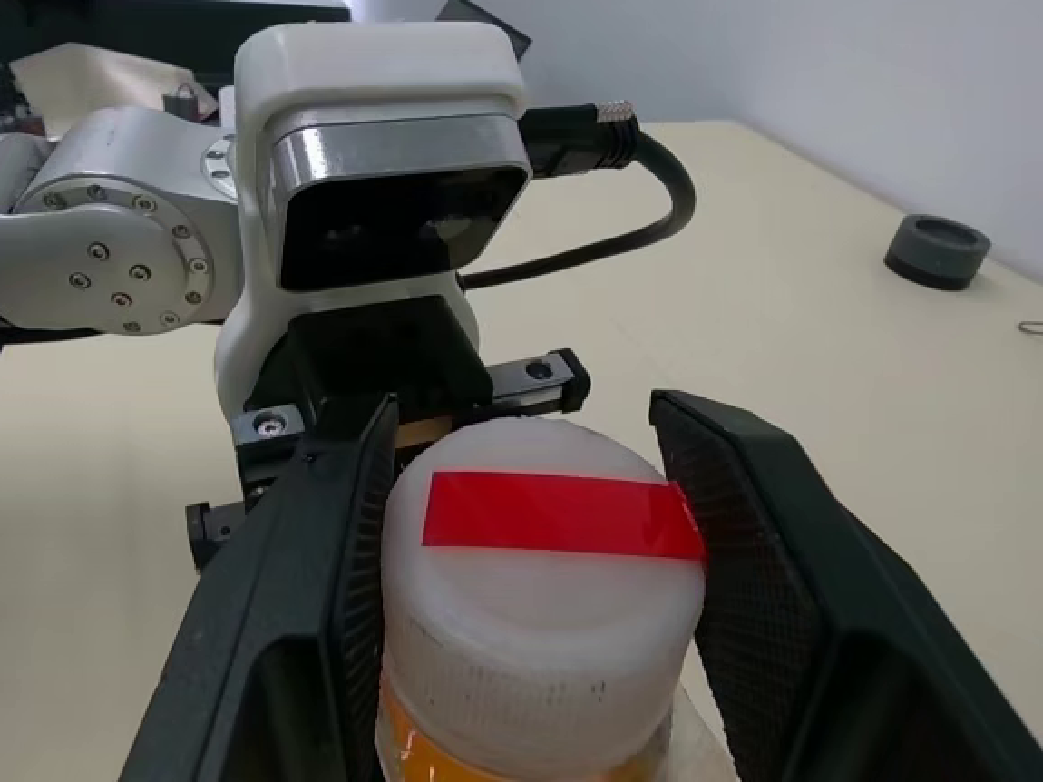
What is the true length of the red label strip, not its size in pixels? About 3.0 cm
